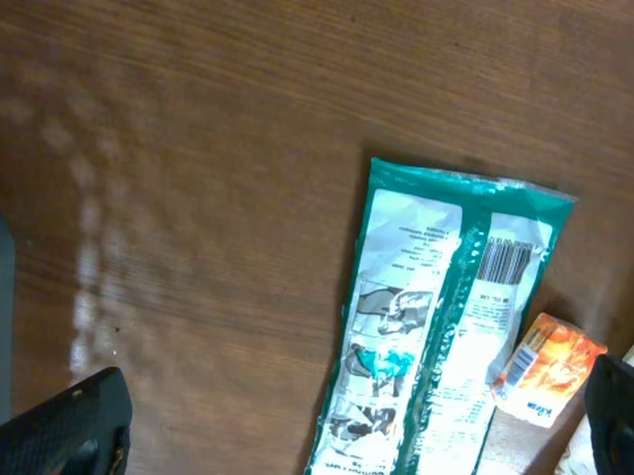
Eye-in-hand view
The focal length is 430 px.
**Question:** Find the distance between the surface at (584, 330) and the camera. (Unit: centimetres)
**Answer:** Estimated at 30.9 cm.

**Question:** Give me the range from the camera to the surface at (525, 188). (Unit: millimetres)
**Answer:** It's roughly 274 mm from the lens.

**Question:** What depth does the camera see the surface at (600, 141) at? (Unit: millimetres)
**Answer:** Roughly 275 mm from the viewpoint.

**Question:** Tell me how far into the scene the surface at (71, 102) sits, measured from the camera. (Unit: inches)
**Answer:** I'd estimate 11.1 in.

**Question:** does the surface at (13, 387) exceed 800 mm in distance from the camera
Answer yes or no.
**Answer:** no

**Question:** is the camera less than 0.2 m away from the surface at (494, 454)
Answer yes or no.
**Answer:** no

